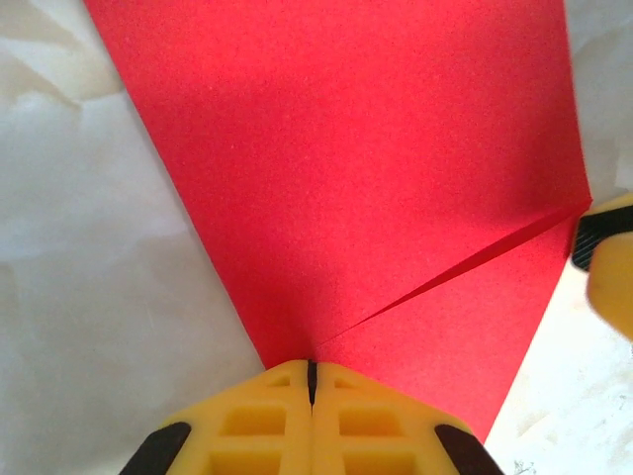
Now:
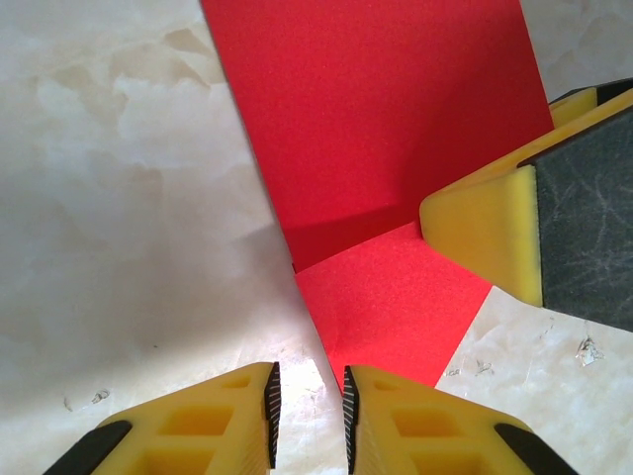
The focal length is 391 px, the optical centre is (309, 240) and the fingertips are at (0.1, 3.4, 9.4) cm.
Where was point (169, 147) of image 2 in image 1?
[17, 222]
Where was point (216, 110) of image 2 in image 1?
[97, 147]
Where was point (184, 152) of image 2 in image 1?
[47, 227]
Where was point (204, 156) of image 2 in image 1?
[85, 230]
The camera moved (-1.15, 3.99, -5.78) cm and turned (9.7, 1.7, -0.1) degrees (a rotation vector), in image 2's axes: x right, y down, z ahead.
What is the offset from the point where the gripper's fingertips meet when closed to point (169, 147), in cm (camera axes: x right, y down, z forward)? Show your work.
Same point in image 1: (17, 222)
Lens distortion: small
Corrected for the turn = (17, 222) rotated by (-9.7, -1.7, 0.1) degrees = (-4, 288)
Parallax in x = -4 - 169 = -173 px
Pixels from centre = -4 - 309 = -313 px
Depth = (focal length · move right - pixels from centre · move ahead) / parallax = (391 · (-1.15) - (-313) · (-5.78)) / (-173) = (-449.65 - 1809.14) / (-173) = -2258.79 / (-173) = 13.1 cm
Right of the camera = (x - centre x) · depth / focal length = (169 - 309) · 13.1 / 391 = -4.7 cm
Down from the camera = (y - centre y) · depth / focal length = (147 - 240) · 13.1 / 391 = -3.1 cm
From the fingertips = (right, down, depth) - fingertips = (-4.7, -3.1, 13.1) - (0.1, 3.4, 9.4) = (-4.8, -6.5, 3.7) cm
Between the fingers? no
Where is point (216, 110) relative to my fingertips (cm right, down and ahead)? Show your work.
Same point in image 1: (97, 147)
Lens distortion: small
Corrected for the turn = (97, 147) rotated by (-9.7, -1.7, 0.1) degrees = (88, 214)
Parallax in x = 88 - 216 = -128 px
Pixels from centre = 88 - 309 = -221 px
Depth = (focal length · move right - pixels from centre · move ahead) / parallax = (391 · (-1.15) - (-221) · (-5.78)) / (-128) = (-449.65 - 1277.38) / (-128) = -1727.03 / (-128) = 13.5 cm
Right of the camera = (x - centre x) · depth / focal length = (216 - 309) · 13.5 / 391 = -3.2 cm
Down from the camera = (y - centre y) · depth / focal length = (110 - 240) · 13.5 / 391 = -4.5 cm
From the fingertips = (right, down, depth) - fingertips = (-3.2, -4.5, 13.5) - (0.1, 3.4, 9.4) = (-3.3, -7.9, 4.1) cm
Between the fingers? no
